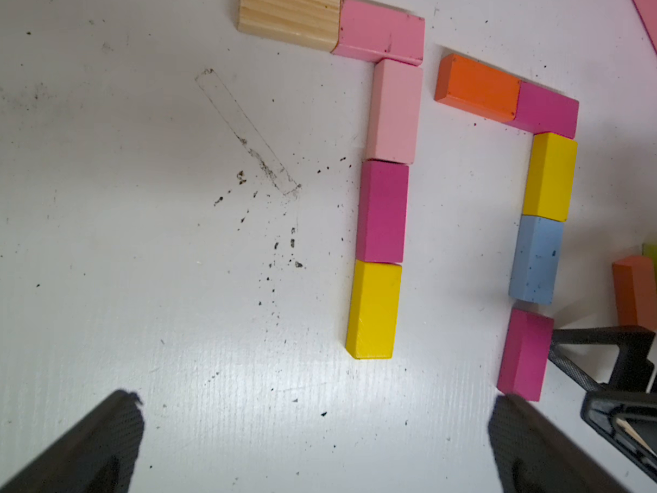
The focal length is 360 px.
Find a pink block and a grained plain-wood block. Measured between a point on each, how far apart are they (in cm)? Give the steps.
Pink block: pixel (383, 33), depth ≈ 23.1 cm
Grained plain-wood block: pixel (288, 17), depth ≈ 21.4 cm
Gap across the image ≈ 5.9 cm
Depth gap = 23.1 - 21.4 = 1.7 cm
Straight-line distance = √(gap across the image² + depth gap²) = √(5.9² + 1.7²) = 6.1 cm
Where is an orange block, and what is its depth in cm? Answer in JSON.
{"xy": [478, 87], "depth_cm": 25.4}
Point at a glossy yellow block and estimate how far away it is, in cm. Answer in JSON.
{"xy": [549, 177], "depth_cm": 27.5}
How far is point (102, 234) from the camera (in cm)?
19.9
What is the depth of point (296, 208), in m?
0.231
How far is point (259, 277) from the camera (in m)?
0.225
